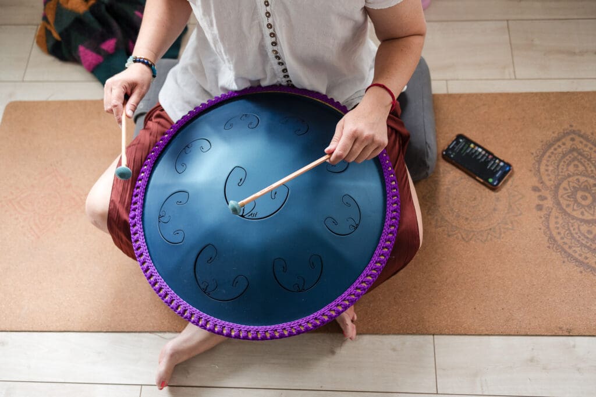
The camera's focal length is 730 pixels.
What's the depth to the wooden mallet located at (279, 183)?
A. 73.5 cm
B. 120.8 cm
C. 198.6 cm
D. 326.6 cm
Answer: B. 120.8 cm
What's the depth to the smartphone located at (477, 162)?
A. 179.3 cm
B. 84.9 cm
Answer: A. 179.3 cm
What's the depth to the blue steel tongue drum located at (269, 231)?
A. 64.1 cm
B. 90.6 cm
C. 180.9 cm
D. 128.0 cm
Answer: D. 128.0 cm
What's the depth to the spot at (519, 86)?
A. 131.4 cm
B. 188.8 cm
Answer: B. 188.8 cm
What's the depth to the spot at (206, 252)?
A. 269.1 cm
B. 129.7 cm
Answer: B. 129.7 cm
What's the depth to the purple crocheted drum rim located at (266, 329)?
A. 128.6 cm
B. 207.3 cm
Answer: A. 128.6 cm
